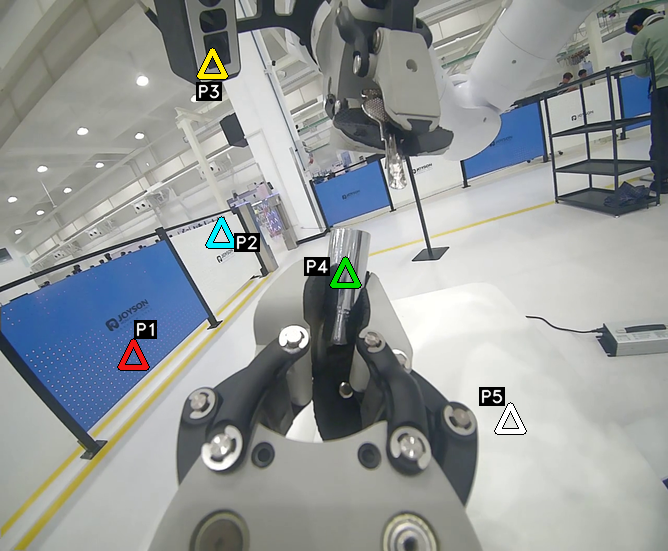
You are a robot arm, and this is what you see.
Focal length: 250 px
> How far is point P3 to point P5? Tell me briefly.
Between point P3 and point P5, the distance is 46.1 cm.
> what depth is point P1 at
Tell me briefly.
In camera coordinates, point P1 has a depth of 197.5 cm.
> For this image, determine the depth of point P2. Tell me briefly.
Looking through the camera, point P2 is about 335.4 cm away.
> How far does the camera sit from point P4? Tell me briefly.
In camera coordinates, point P4 has a depth of 10.7 cm.
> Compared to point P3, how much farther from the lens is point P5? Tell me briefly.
With point P3 set to zero depth, point P5 sits at 16.2 cm.
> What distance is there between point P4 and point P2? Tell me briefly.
Point P2 lies at a distance from point P4 of about 356.9 cm.
